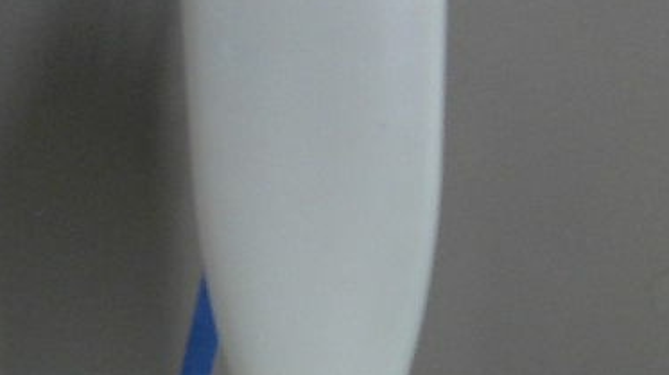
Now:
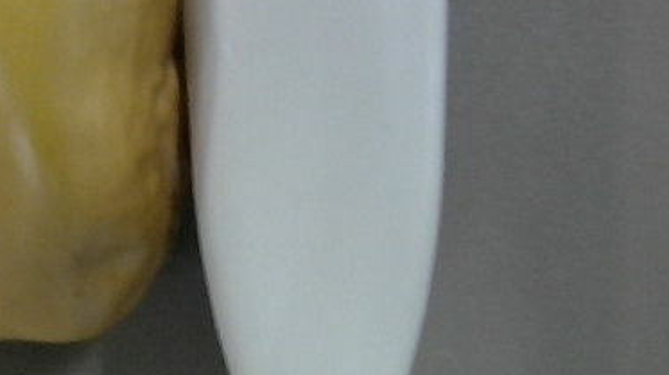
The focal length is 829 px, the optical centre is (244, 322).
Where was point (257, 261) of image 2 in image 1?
moved
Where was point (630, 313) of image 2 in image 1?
out of view
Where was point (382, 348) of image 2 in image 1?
moved
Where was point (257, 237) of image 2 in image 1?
moved
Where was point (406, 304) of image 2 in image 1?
moved
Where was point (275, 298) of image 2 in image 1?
moved
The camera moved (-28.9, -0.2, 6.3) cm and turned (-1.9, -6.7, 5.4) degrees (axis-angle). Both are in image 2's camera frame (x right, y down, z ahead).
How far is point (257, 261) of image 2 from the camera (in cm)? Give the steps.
Match in image 1: it moved, so can't triangulate
Depth by eye ≈ 12.3 cm
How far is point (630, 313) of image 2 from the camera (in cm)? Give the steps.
Match in image 1: out of view, so can't triangulate
Depth by eye ≈ 18.4 cm
